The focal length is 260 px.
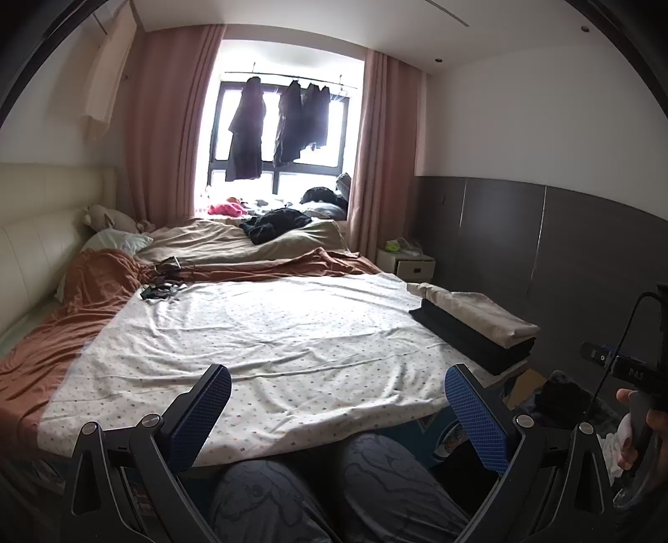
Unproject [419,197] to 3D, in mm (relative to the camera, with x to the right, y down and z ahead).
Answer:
(809, -882, 2245)

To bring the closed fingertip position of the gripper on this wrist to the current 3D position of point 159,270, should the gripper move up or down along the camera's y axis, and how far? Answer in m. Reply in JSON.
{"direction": "up", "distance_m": 0.129}

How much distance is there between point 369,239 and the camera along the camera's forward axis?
2.098 metres

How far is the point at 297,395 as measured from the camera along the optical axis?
18.68 inches

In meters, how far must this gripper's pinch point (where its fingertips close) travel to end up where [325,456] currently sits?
0.345

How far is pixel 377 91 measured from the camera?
5.512ft

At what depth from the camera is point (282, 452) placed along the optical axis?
35.3 cm

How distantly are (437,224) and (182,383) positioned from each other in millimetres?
2156

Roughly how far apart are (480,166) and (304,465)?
207.1 cm

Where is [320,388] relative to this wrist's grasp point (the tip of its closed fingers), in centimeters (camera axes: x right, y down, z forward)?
(-3.0, 16.7, 36.8)

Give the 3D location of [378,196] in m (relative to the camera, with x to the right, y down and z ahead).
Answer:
(0.362, -0.764, 1.986)

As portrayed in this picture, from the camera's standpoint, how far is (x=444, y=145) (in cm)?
186.5

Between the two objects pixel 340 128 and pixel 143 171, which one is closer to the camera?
pixel 143 171

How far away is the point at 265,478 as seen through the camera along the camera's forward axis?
27.8 cm

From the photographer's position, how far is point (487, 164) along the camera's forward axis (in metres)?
1.487

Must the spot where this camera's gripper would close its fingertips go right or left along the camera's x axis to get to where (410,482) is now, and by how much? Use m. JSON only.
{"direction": "right", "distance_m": 0.104}

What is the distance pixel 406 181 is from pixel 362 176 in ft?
1.621

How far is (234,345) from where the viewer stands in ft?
2.058

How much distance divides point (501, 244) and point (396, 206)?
100.9 cm

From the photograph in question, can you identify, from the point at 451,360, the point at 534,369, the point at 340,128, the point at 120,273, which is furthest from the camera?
the point at 340,128

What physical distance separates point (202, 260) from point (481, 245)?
1.820m

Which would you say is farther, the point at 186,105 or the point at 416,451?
the point at 186,105

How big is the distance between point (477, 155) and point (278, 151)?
1.818 metres

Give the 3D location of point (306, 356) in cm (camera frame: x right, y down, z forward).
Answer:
(-6.9, 16.1, 59.9)

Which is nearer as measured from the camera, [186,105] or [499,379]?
[499,379]

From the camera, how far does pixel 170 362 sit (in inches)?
19.77

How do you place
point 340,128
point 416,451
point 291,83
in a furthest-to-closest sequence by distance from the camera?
1. point 340,128
2. point 291,83
3. point 416,451
